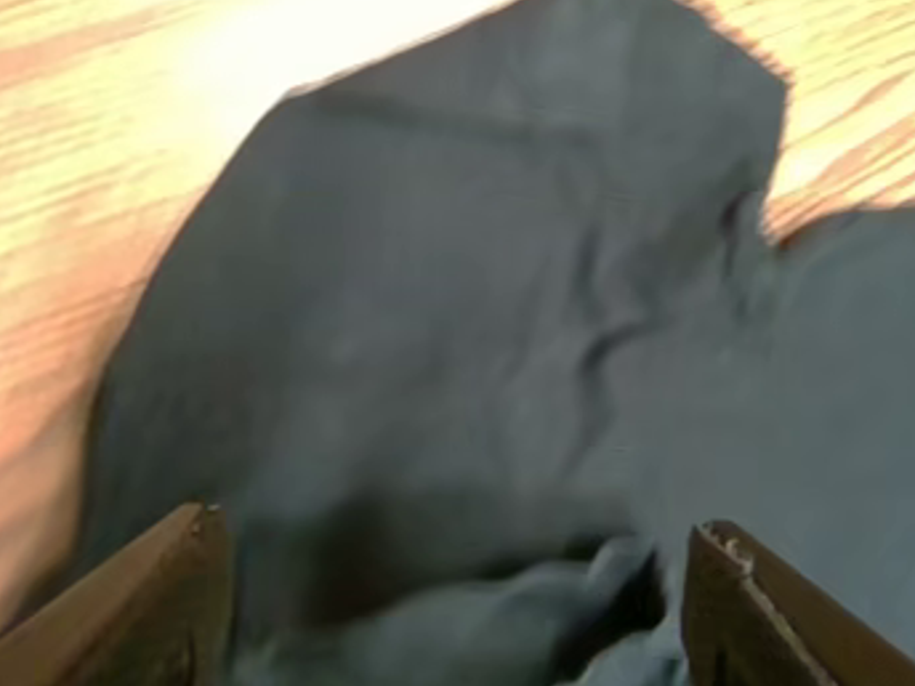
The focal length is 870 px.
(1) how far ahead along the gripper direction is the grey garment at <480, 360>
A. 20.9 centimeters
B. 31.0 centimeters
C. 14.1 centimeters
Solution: C. 14.1 centimeters
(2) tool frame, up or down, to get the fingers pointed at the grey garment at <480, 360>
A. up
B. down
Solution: B. down
